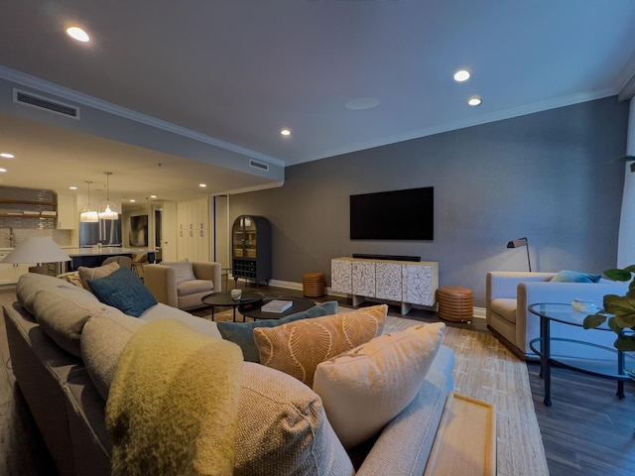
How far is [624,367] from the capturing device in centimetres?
181

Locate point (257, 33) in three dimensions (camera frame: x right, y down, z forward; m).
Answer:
(-0.46, -1.57, 2.09)

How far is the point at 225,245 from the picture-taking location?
7305mm

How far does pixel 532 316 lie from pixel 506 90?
2391mm

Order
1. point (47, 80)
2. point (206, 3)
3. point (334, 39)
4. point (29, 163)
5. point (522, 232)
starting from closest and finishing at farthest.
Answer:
point (206, 3) < point (334, 39) < point (47, 80) < point (522, 232) < point (29, 163)

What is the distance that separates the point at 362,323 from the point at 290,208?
16.4 ft

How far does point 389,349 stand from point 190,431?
0.53m

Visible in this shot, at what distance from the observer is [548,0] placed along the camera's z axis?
1.84 m

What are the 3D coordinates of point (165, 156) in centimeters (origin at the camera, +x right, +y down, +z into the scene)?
(-214, -115, 382)

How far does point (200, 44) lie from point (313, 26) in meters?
0.92

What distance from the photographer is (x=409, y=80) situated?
2.74 m

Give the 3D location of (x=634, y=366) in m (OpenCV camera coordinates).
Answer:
(2.22, 0.90, 1.90)

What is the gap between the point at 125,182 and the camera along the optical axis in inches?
222

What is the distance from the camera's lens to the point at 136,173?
15.7 feet

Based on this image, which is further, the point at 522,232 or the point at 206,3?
the point at 522,232

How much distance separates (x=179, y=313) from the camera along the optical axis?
2406 mm

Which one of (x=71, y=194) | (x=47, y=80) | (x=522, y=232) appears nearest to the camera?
(x=47, y=80)

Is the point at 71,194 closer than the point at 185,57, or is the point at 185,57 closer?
the point at 185,57

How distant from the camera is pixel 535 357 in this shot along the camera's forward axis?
7.75 feet

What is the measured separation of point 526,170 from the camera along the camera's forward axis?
342 cm

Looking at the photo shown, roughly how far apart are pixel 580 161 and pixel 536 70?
50.3 inches

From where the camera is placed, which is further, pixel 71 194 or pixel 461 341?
pixel 71 194

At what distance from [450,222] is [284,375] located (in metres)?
3.94
